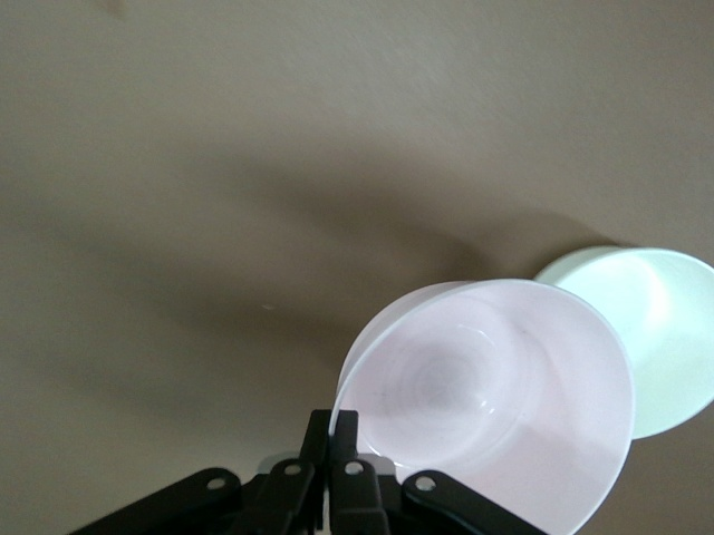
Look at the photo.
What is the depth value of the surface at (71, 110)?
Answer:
roughly 10.1 inches
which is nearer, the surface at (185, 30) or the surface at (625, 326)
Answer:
the surface at (185, 30)
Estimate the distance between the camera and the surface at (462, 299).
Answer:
roughly 7.7 inches
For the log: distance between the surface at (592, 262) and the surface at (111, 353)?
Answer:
roughly 12.9 inches
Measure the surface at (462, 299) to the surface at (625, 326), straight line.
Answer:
roughly 5.8 inches
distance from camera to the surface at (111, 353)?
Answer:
roughly 12.2 inches
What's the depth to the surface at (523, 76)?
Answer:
roughly 9.3 inches
